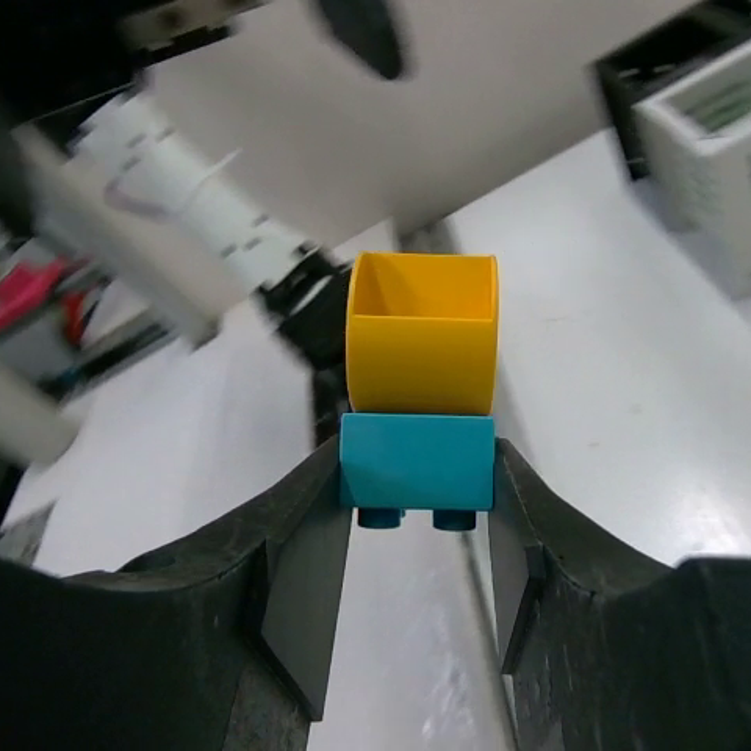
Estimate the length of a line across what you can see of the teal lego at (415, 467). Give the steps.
Actual span ≈ 1.9 cm
Edges: (415, 508), (417, 414)
Span in the image = √((417 − 415)² + (508 − 414)²) = 94 px
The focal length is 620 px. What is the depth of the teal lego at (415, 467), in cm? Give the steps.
Depth = focal length × actual span / span in the image = 620 × 1.9 / 94 = 12.5 cm
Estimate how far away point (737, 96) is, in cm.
45.2
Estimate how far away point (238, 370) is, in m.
0.74
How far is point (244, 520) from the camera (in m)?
0.09
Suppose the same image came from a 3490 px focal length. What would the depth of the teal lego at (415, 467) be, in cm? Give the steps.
Depth = focal length × actual span / span in the image = 3490 × 1.9 / 94 = 70.5 cm
